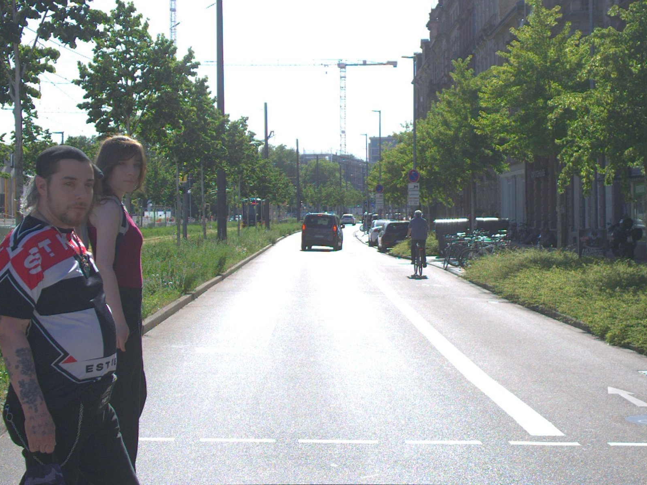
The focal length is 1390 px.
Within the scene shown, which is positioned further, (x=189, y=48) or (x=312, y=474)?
(x=189, y=48)

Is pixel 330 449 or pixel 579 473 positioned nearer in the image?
pixel 579 473

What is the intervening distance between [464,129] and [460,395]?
44075mm

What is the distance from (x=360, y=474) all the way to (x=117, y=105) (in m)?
19.2

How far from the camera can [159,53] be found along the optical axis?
25832 mm

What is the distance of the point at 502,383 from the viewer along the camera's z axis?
1338 centimetres

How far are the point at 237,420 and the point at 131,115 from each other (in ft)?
53.3

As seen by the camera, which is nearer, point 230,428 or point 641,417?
point 230,428

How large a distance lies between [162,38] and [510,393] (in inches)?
620

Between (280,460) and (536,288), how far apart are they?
1833 cm

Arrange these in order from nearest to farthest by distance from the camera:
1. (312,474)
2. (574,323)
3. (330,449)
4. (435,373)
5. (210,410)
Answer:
1. (312,474)
2. (330,449)
3. (210,410)
4. (435,373)
5. (574,323)

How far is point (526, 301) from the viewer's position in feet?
90.5

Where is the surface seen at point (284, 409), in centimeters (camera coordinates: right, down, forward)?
(-31, 134, 1123)

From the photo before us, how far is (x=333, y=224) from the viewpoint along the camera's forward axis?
6721 centimetres

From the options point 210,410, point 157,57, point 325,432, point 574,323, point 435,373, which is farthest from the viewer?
point 157,57

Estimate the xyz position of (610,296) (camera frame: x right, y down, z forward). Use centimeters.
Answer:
(455, 85, 2196)

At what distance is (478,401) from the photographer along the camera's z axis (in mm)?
11963

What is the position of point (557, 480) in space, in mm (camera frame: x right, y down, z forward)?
(1399, 1418, 8305)

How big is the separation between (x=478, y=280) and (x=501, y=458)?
26510 millimetres

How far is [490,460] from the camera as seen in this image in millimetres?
8927

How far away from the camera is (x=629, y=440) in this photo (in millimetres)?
9929

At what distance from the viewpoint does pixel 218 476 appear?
8.41 metres

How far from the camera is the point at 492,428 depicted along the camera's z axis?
10.4 metres
